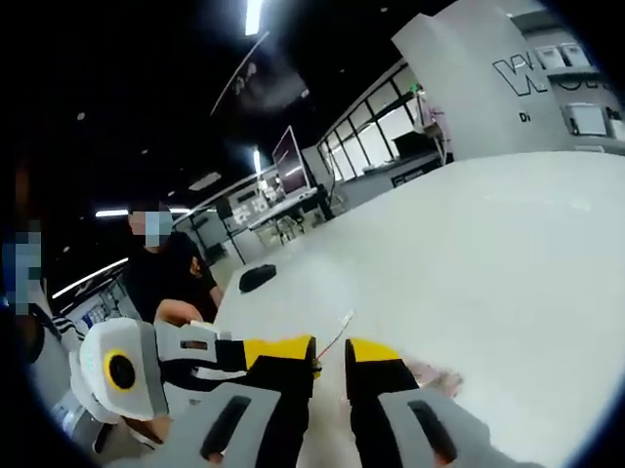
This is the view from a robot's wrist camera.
Operator: Can you tell how far the point at (414,308) is from the camera? Round it.
Robot: 19 centimetres
Operator: How far does the point at (414,308) sit from the point at (426,147)? Round it.
Robot: 330 centimetres
Operator: Say the depth of the point at (445,274). Round it.
Robot: 21 centimetres
